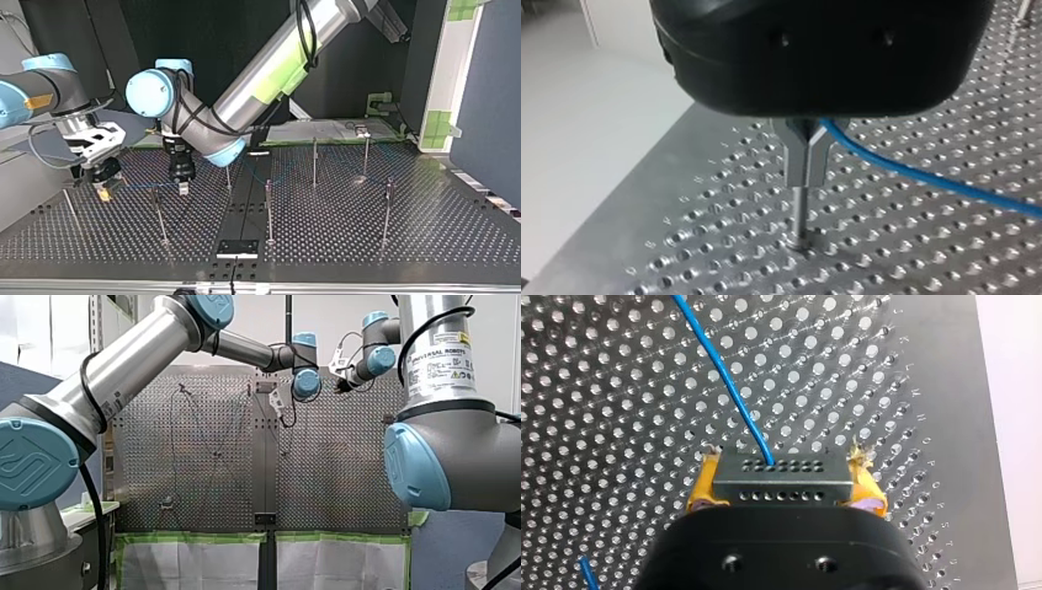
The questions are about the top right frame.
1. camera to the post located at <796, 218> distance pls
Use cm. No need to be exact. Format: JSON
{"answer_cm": 28}
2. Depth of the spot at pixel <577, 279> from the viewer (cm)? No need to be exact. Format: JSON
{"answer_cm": 27}
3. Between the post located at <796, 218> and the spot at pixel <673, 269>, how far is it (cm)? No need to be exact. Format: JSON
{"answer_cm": 8}
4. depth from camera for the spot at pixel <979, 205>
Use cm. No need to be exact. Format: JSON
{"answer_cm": 32}
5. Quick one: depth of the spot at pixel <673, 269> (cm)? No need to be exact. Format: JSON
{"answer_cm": 28}
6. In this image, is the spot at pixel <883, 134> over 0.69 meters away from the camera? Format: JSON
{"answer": false}
